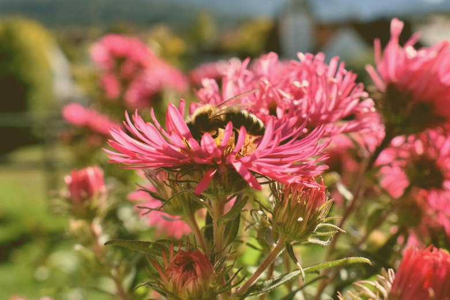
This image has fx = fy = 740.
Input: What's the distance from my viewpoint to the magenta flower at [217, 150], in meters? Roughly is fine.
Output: approx. 0.12 m
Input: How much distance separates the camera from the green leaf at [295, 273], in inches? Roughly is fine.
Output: approx. 5 in
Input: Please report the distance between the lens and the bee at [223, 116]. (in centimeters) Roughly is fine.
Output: approx. 14 cm
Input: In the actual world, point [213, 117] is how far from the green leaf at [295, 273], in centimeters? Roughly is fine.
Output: approx. 3 cm
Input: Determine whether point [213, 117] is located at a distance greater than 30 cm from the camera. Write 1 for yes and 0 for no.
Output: 0
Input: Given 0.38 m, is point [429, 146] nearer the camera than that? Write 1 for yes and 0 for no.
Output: 1
